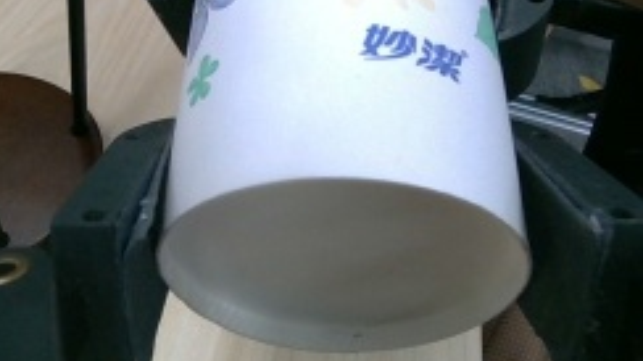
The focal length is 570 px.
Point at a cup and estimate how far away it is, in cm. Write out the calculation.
Location: (343, 249)
Edges: (185, 79), (499, 79)
Apparent size = 499 − 185 = 314 px
True size ≈ 4.3 cm
Depth = focal length × true size ÷ apparent size = 570 × 4.3 ÷ 314 = 7.8 cm
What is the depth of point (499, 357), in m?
0.30
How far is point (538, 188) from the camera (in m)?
0.08
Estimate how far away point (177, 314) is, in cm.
22.8
